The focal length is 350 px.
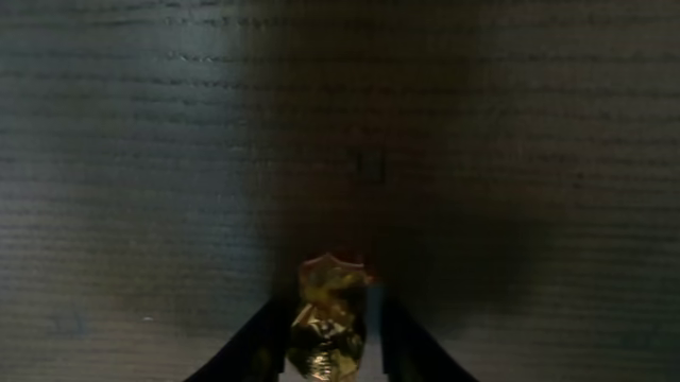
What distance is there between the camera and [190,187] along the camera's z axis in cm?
7.9

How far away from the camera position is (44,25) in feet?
0.214

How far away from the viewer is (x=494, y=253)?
8.5 centimetres

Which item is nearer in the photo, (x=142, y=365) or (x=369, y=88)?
(x=369, y=88)

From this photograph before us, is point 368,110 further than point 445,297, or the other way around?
point 445,297

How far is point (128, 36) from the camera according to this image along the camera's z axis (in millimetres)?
66

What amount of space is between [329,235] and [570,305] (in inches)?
2.65

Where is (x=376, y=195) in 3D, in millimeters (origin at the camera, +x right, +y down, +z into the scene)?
(9, 0, 79)

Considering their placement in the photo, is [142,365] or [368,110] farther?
[142,365]

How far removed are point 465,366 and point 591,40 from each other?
8.9cm

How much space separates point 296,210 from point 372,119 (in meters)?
0.027

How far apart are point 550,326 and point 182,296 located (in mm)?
101

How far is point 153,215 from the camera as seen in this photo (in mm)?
82

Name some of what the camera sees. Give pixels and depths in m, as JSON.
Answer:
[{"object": "gold candy", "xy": [332, 300], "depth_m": 0.080}]

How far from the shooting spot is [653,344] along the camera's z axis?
0.320ft

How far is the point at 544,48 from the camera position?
0.065m

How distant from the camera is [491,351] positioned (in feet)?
0.329

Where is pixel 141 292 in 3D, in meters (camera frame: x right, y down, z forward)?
(-0.052, 0.026, 0.092)
